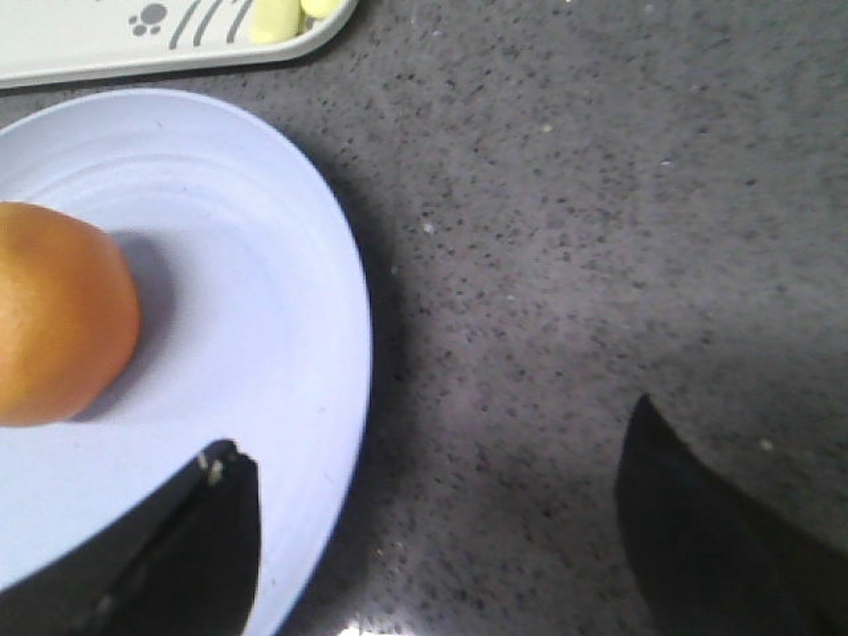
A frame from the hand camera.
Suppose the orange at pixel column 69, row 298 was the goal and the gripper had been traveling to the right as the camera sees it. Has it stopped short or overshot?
overshot
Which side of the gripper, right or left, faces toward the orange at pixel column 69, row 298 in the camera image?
left
